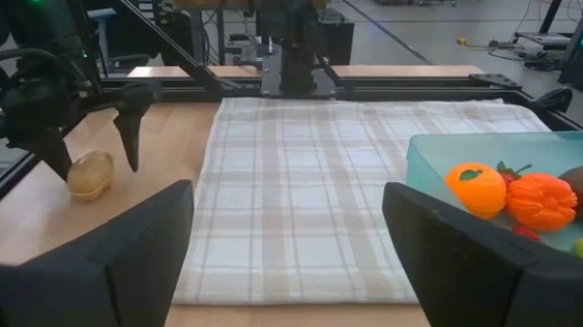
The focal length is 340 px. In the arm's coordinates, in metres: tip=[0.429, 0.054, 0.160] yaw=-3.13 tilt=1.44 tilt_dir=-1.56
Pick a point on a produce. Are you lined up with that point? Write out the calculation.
Produce: at (542, 199)
Spot straight below the gripper: below the image
Error right in the image ≈ 0.241 m
Error up in the image ≈ 0.152 m
Image right, in the arm's axes = (cos(yaw), sin(yaw)) = (cos(-3.13), sin(-3.13)) = (-1.000, -0.012)
Image up, in the arm's axes = (-sin(yaw), cos(yaw)) = (0.012, -1.000)
Move = error right × image right + error up × image up = 0.241 × (-1.000, -0.012) + 0.152 × (0.012, -1.000) = (-0.239, -0.155) m
Target = tip + move = (0.429, 0.054) + (-0.239, -0.155) = (0.190, -0.101) m
Length of the move = √((-0.239)² + (-0.155)²) = 0.285 m
Lined up (within 0.02 m)? 0.285 ≥ 0.02, so no
